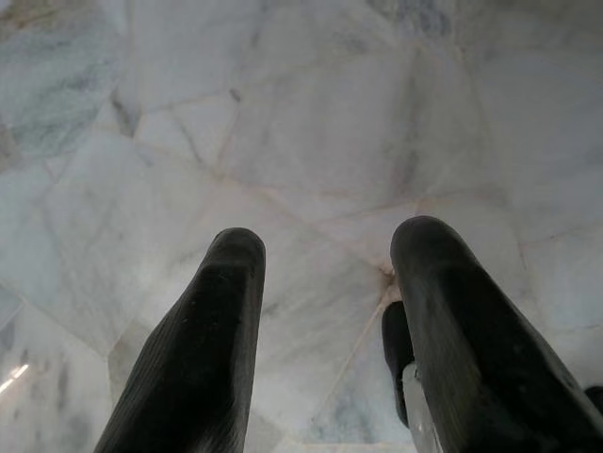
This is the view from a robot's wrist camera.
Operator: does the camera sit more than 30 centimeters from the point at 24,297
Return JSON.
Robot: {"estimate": true}
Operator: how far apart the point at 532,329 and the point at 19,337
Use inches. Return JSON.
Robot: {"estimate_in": 35.7}
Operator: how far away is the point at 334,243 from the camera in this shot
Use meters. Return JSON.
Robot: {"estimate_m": 0.666}
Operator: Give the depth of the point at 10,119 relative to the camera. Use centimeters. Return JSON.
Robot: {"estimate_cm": 83.4}
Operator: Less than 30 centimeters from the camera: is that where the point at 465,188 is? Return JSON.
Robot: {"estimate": false}
